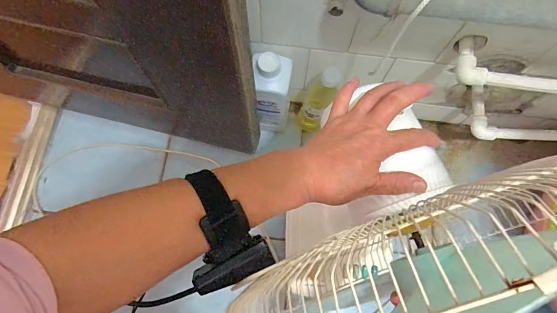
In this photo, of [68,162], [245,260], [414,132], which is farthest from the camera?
[68,162]

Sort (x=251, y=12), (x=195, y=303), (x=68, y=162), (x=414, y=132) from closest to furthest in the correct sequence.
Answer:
(x=414, y=132)
(x=251, y=12)
(x=195, y=303)
(x=68, y=162)

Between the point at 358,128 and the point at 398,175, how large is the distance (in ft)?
0.191

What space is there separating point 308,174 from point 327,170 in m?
0.018

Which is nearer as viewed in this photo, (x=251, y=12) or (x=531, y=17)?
(x=531, y=17)

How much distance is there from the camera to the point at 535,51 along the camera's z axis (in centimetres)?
52.0

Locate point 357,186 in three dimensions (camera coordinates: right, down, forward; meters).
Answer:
(0.071, 0.027, 0.306)

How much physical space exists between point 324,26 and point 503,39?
0.268 metres

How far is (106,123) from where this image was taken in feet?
2.441

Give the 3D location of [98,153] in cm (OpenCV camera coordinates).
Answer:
(-39.1, -0.7, 74.4)

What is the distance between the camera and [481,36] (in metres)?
0.522

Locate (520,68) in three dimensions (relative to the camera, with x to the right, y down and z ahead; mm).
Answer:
(420, -153, 594)

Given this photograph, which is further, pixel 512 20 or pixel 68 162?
pixel 68 162

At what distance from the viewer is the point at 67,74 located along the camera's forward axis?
0.764m

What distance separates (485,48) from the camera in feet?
1.756

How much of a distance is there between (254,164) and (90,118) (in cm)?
59.3

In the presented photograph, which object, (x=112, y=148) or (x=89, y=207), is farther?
(x=112, y=148)

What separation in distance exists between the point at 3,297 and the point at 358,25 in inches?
20.87

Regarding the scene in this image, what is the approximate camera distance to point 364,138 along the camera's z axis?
32.0 centimetres

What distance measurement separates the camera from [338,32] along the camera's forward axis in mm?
561

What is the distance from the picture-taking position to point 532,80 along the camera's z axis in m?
0.495

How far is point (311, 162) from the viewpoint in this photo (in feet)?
0.995

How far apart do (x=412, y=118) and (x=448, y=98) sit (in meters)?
0.399
